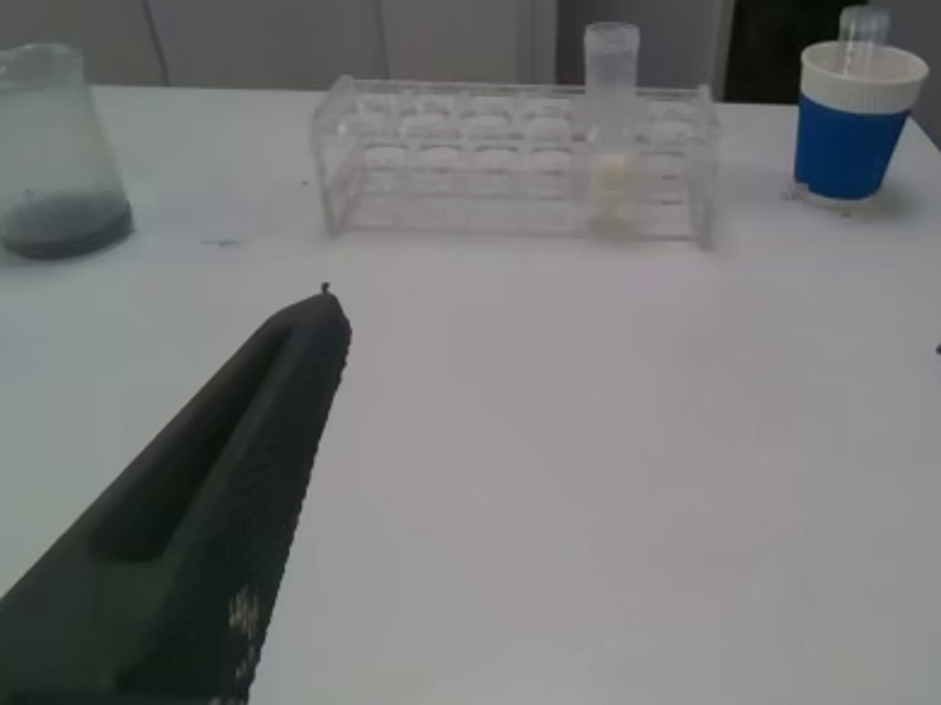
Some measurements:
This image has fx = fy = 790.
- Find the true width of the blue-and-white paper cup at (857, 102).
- Close to 63 mm.
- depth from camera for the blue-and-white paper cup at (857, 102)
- Close to 478 mm.
